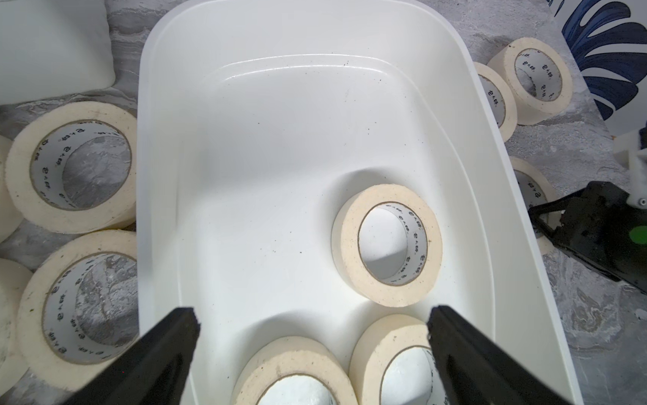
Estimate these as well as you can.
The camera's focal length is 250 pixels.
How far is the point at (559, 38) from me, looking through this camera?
roughly 43.8 centimeters

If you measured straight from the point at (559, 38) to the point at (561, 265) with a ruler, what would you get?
roughly 36.3 centimeters

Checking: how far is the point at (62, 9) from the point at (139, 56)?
roughly 10.4 centimeters

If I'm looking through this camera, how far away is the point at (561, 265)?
roughly 36.3 centimeters

